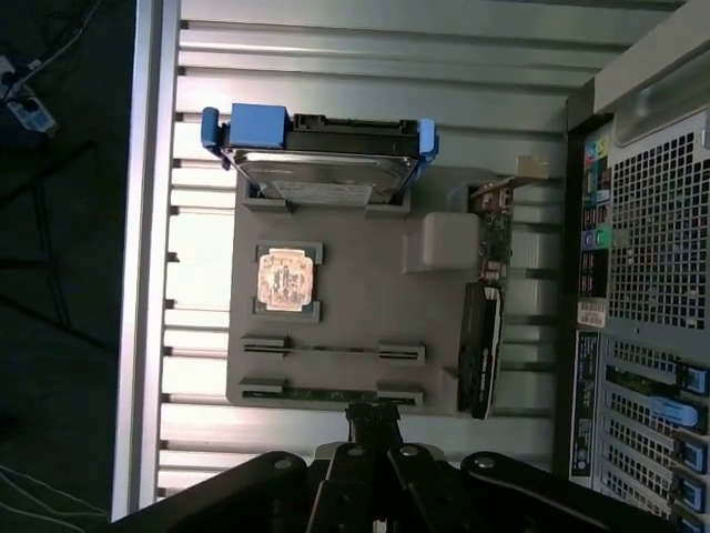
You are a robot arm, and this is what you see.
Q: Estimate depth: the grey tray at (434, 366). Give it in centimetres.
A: roughly 36.0cm
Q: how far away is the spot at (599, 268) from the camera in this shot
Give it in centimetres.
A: roughly 32.9cm
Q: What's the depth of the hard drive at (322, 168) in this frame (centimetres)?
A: roughly 22.9cm
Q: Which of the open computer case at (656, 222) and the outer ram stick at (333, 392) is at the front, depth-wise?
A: the open computer case
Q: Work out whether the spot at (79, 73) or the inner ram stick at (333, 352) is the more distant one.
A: the spot at (79, 73)
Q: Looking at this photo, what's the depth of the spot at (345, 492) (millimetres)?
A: roughly 86mm
